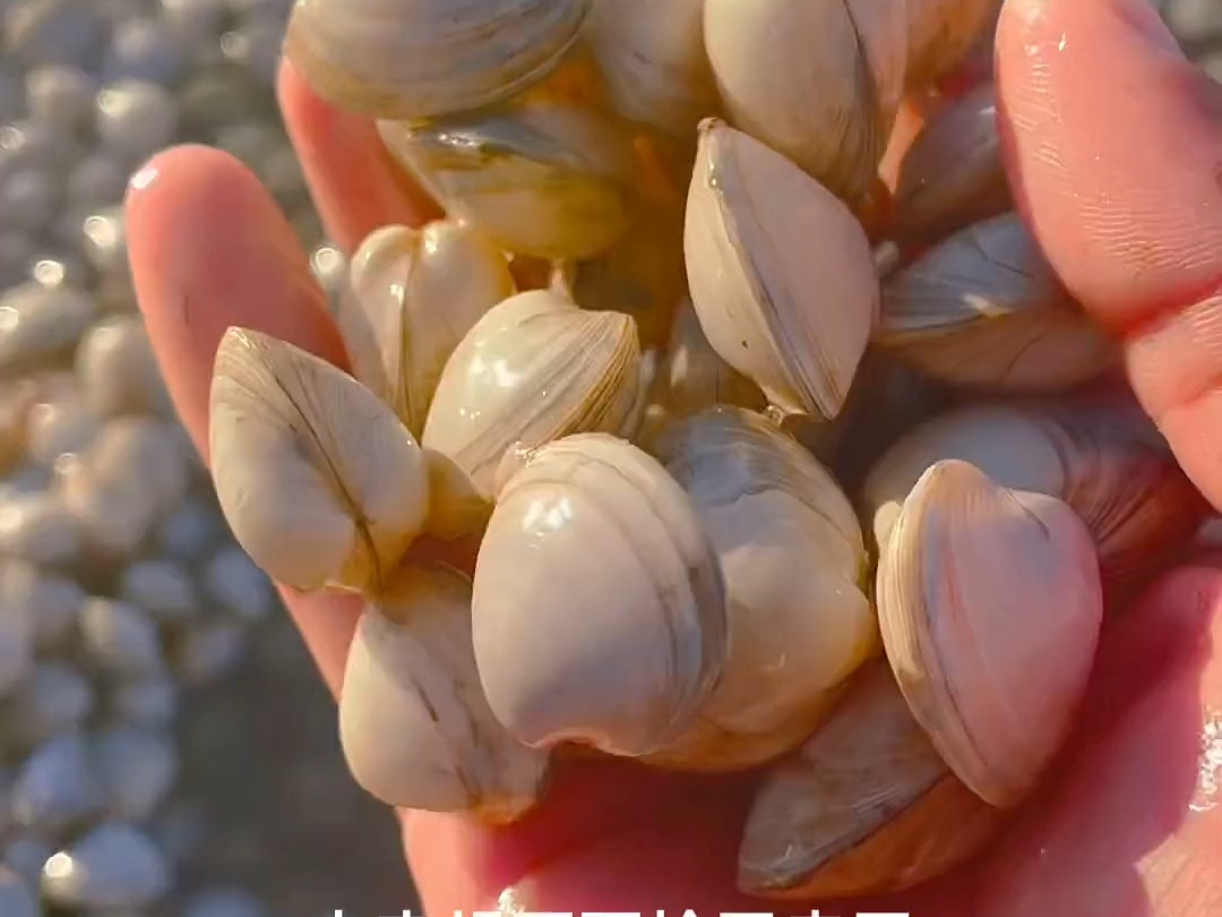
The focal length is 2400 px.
Work out how long the clam located at (x=772, y=585) is. Answer: Approximately 2.9 centimeters
I'm about to grab the wet shell located at (x=597, y=600). How wide is it? Answer: Approximately 2.7 centimeters
